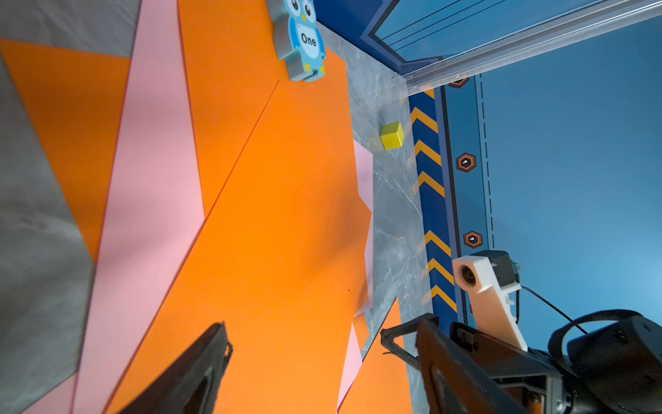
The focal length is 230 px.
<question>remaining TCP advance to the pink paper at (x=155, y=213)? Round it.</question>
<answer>Around 4 cm forward.</answer>
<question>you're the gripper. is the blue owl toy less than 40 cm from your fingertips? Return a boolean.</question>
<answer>true</answer>
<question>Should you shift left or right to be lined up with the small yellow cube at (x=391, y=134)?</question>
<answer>Right, as far as I can tell.</answer>
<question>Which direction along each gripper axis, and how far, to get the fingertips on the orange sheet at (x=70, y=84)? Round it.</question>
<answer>Estimate: 11 cm left, 9 cm up and 5 cm forward.</answer>
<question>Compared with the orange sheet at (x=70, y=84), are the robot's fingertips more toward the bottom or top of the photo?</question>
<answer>The robot's fingertips are closer to the bottom edge than the orange sheet at (x=70, y=84).</answer>
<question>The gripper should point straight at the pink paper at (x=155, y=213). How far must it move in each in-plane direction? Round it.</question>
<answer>The offset is 9 cm left and 3 cm up.</answer>
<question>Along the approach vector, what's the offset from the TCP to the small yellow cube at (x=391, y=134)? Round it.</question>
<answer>Around 33 cm to go.</answer>
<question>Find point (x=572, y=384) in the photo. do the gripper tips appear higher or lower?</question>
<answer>In the photo, the gripper tips appear higher than point (x=572, y=384).</answer>
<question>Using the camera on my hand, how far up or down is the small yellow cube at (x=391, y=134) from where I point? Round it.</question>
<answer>Approximately 1 cm up.</answer>
